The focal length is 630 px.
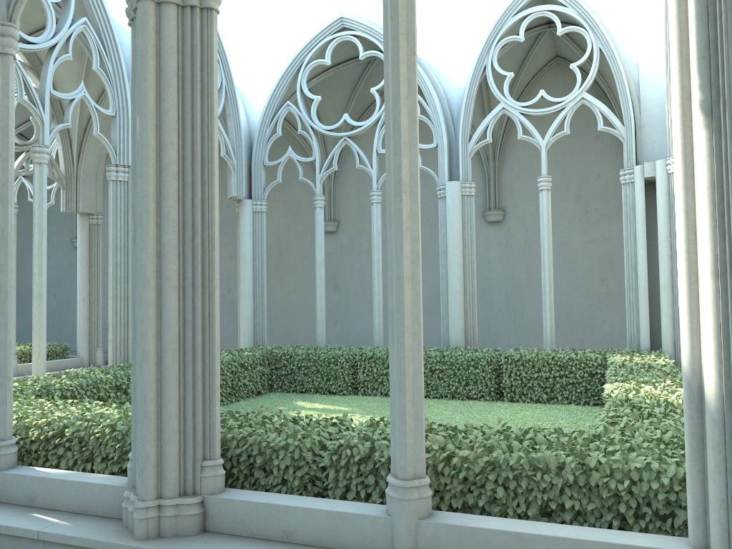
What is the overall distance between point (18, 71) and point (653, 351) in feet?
33.1

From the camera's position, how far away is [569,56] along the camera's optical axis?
1520 cm

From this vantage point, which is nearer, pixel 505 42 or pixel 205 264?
pixel 205 264

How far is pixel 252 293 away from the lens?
13675 millimetres

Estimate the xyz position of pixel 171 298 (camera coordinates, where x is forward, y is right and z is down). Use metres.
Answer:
(4.12, -1.26, 0.16)

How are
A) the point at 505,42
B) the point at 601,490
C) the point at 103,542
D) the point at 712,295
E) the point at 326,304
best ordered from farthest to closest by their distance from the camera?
the point at 326,304, the point at 505,42, the point at 103,542, the point at 601,490, the point at 712,295

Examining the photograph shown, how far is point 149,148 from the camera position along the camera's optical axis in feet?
13.5

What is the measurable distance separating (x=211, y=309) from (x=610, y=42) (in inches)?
387

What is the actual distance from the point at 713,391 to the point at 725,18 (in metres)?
1.74

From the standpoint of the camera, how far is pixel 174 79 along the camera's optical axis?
4186 mm

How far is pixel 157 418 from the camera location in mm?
4078

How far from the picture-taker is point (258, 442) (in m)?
4.56

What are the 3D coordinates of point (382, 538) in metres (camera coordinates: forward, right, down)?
(3.65, 0.10, 1.52)

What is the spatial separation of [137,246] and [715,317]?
11.2 feet

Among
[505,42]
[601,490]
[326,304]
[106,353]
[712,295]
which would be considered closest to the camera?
[712,295]

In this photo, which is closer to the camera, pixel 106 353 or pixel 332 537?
pixel 332 537

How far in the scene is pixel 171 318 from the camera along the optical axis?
4.11 m

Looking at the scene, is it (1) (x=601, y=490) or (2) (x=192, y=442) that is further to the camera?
(2) (x=192, y=442)

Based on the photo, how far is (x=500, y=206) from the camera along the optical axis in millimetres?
16098

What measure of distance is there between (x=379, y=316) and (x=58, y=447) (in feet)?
26.6

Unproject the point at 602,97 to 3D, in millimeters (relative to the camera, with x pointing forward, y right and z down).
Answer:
(15278, 5711, -4264)

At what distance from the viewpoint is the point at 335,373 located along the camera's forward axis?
39.6 feet

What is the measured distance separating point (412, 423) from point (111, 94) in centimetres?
856
